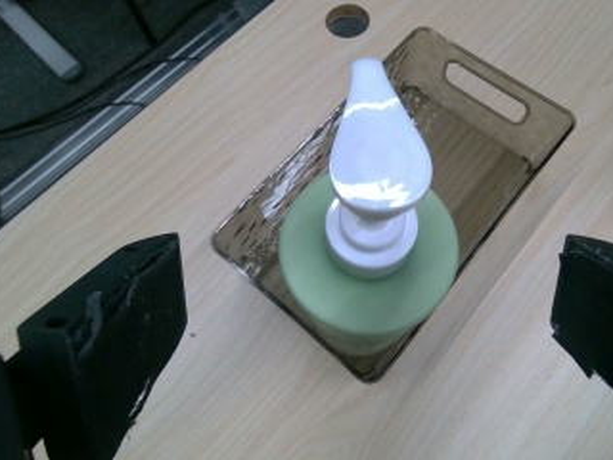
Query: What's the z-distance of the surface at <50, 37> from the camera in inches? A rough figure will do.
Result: 50
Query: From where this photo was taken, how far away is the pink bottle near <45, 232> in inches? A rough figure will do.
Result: pink bottle not found
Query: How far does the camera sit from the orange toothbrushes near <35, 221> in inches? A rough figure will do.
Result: not in this picture
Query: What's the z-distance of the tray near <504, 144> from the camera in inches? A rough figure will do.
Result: 15
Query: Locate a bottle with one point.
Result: <311, 282>
